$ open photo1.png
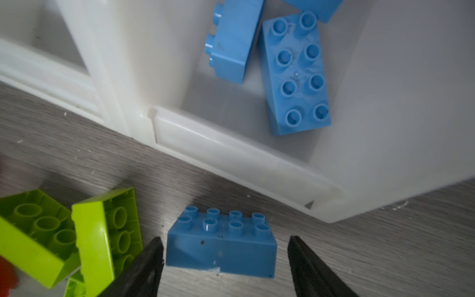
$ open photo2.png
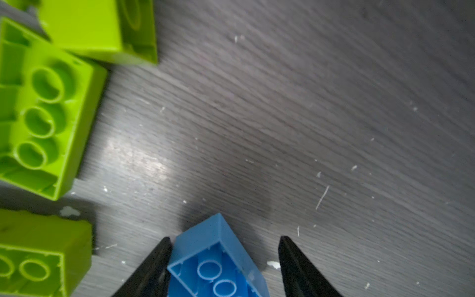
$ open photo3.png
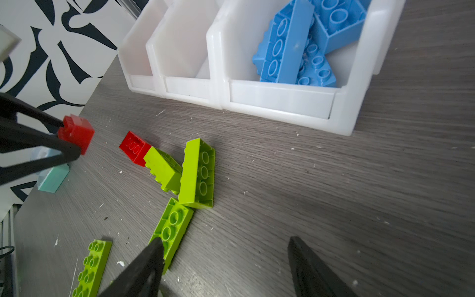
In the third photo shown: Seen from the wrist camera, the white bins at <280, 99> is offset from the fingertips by 5 cm to the right.
